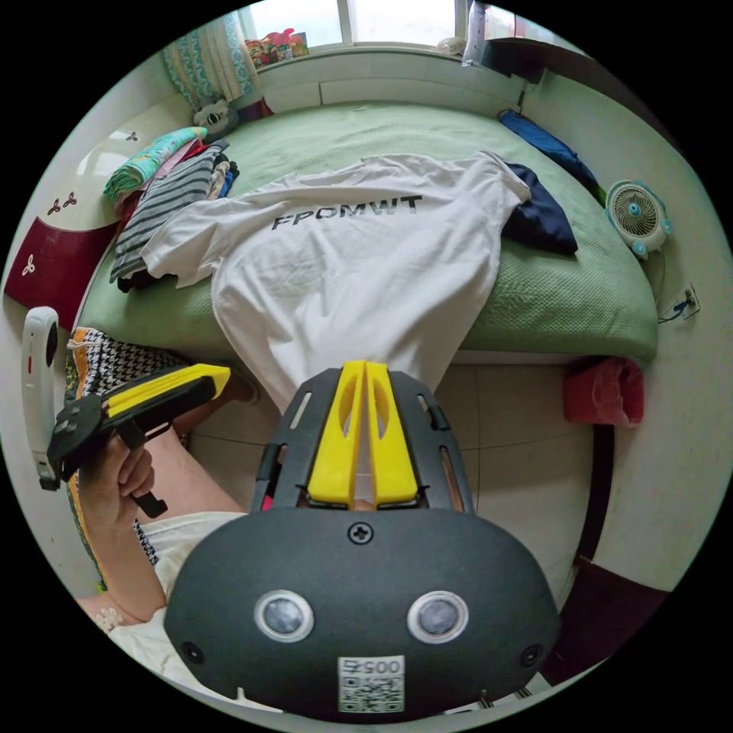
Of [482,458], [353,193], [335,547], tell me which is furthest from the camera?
[482,458]

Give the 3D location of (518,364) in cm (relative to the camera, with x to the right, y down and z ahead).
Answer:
(57.9, -2.4, 72.0)

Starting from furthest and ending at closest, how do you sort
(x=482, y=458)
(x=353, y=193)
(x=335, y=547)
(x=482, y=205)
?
(x=482, y=458) → (x=353, y=193) → (x=482, y=205) → (x=335, y=547)

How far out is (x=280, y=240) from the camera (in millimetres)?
318

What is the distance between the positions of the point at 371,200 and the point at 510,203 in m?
0.246

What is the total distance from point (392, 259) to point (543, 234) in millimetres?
302

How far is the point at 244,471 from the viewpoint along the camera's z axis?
69.1 centimetres

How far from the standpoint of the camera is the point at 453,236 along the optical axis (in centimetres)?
28.0

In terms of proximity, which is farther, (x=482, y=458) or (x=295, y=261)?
(x=482, y=458)

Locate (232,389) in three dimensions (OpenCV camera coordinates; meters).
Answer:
(-0.445, 0.061, 0.603)

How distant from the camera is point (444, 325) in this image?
0.272 m

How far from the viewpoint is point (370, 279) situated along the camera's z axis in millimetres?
274

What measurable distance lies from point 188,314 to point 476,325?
537mm

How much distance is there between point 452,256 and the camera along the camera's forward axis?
0.886ft

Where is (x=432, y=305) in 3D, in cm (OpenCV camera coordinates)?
(7.6, -8.0, 25.2)

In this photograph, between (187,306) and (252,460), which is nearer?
(187,306)

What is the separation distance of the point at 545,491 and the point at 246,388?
1206mm

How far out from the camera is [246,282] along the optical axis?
0.309m

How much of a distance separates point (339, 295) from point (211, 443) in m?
0.867

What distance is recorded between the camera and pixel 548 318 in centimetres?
28.9

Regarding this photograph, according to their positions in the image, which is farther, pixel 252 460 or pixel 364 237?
pixel 252 460

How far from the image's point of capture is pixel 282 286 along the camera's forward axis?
30.4cm

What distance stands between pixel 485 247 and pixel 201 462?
3.808 ft
